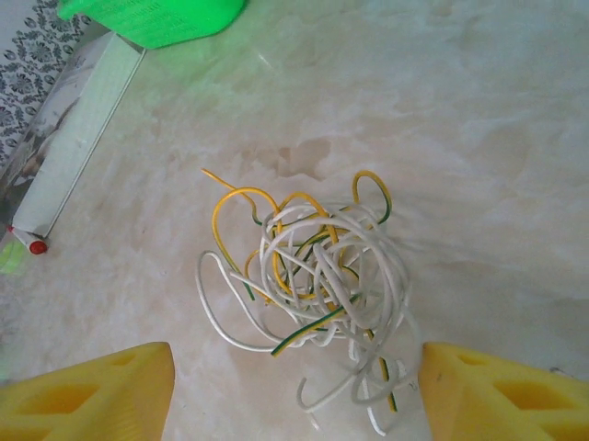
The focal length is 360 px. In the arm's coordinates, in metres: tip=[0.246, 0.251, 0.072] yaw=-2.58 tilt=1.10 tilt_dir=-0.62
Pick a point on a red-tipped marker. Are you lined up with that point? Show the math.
Red-tipped marker: at (35, 245)
Where the gripper would land if lowered vertically: (385, 379)
Offset right in the picture ≈ -0.385 m
Offset up in the picture ≈ 0.161 m
Picture right, in the arm's axes = (cos(yaw), sin(yaw)) = (cos(-2.58), sin(-2.58)) = (-0.846, -0.533)
Picture up, in the arm's axes = (-sin(yaw), cos(yaw)) = (0.533, -0.846)
Move = offset right × picture right + offset up × picture up = -0.385 × (-0.846, -0.533) + 0.161 × (0.533, -0.846) = (0.412, 0.069) m
Target = tip + move = (0.246, 0.251) + (0.412, 0.069) = (0.658, 0.320) m
Length of the move = √(0.412² + 0.069²) = 0.418 m
Lined up (within 0.02 m)? 0.418 ≥ 0.02, so no
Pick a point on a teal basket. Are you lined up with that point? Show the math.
Teal basket: at (154, 23)
Where the gripper would land if lowered vertically: (385, 379)
Offset right in the picture ≈ -0.181 m
Offset up in the picture ≈ 0.338 m
Picture right, in the arm's axes = (cos(yaw), sin(yaw)) = (cos(-2.58), sin(-2.58)) = (-0.846, -0.533)
Picture up, in the arm's axes = (-sin(yaw), cos(yaw)) = (0.533, -0.846)
Move = offset right × picture right + offset up × picture up = -0.181 × (-0.846, -0.533) + 0.338 × (0.533, -0.846) = (0.333, -0.189) m
Target = tip + move = (0.246, 0.251) + (0.333, -0.189) = (0.579, 0.062) m
Length of the move = √(0.333² + (-0.189)²) = 0.383 m
Lined up (within 0.02 m)? 0.383 ≥ 0.02, so no
